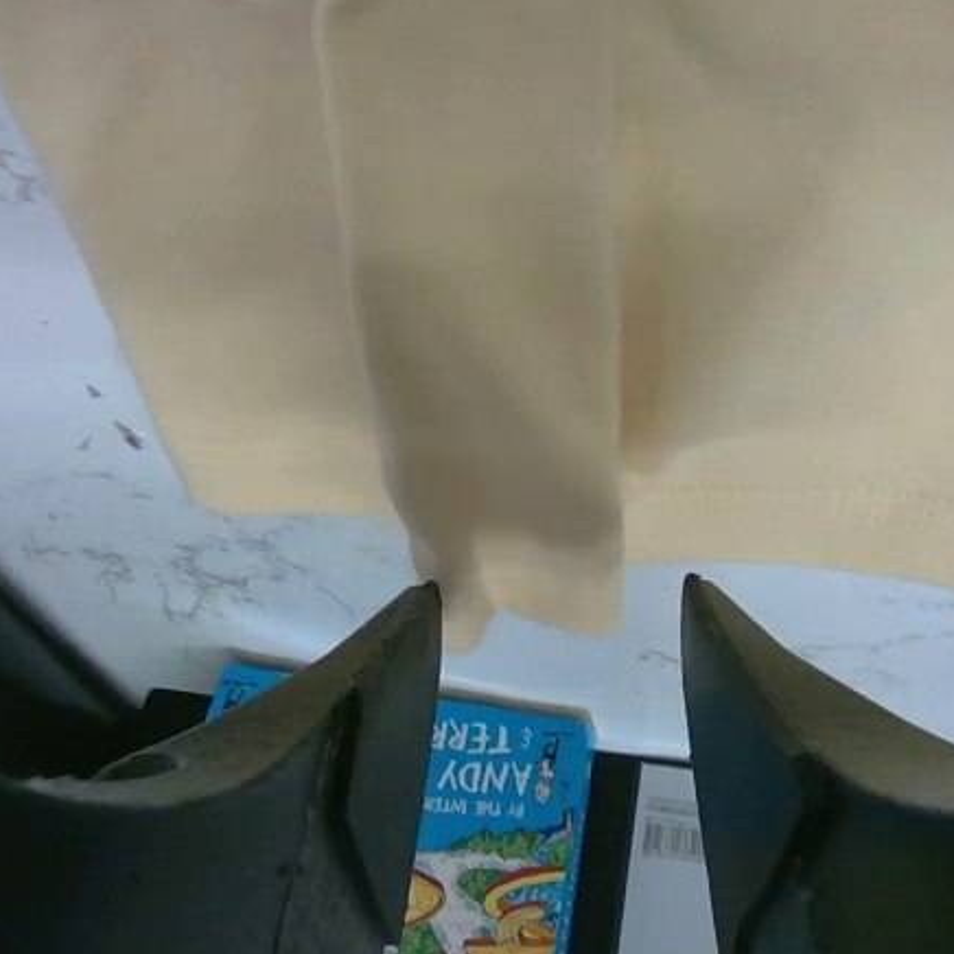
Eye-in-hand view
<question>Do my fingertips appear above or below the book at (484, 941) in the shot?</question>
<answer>above</answer>
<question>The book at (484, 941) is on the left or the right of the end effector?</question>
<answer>left</answer>
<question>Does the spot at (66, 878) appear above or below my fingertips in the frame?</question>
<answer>below</answer>
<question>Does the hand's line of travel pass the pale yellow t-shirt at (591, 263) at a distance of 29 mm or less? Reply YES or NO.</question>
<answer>NO</answer>
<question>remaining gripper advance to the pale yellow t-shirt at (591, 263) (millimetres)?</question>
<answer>38 mm</answer>
